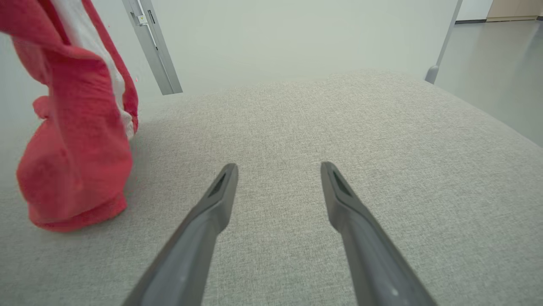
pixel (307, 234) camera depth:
17.1 centimetres
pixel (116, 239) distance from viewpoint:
17.8 centimetres
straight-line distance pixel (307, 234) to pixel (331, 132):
14.3 centimetres
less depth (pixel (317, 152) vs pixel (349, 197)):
pixel (349, 197)
